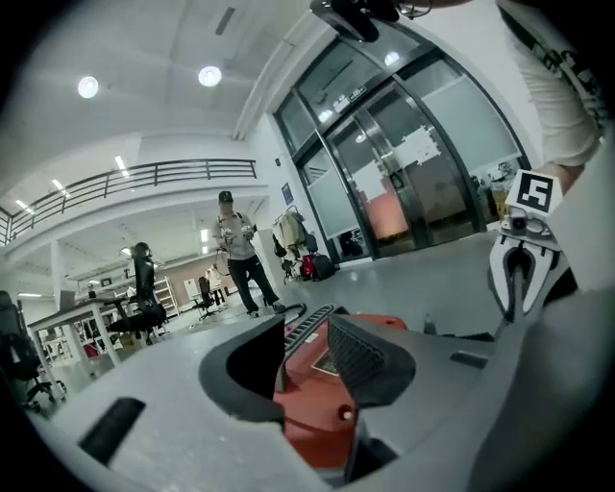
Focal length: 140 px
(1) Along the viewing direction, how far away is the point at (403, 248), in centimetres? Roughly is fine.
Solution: 205 centimetres.
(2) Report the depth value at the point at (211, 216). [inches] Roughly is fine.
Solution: 159 inches.
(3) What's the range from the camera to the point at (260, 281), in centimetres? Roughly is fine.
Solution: 172 centimetres.
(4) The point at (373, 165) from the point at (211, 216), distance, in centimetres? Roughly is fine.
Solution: 453 centimetres.
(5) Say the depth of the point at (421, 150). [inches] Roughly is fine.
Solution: 58 inches.
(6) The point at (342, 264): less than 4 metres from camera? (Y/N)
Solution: Y.
